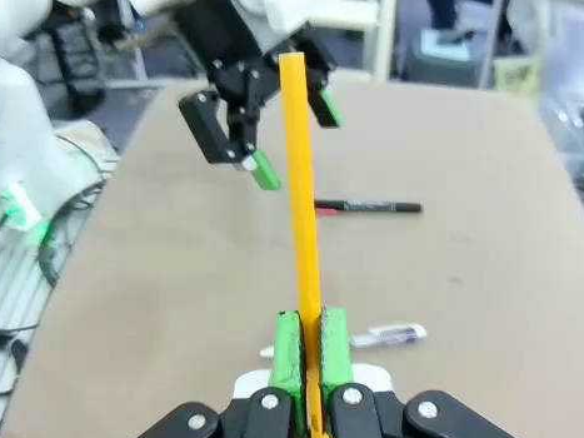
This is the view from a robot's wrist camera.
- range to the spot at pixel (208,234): 18.6 in
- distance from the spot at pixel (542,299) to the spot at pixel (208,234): 13.8 in
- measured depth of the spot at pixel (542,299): 15.7 in
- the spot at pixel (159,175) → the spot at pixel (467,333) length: 15.4 in
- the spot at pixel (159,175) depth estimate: 21.2 in
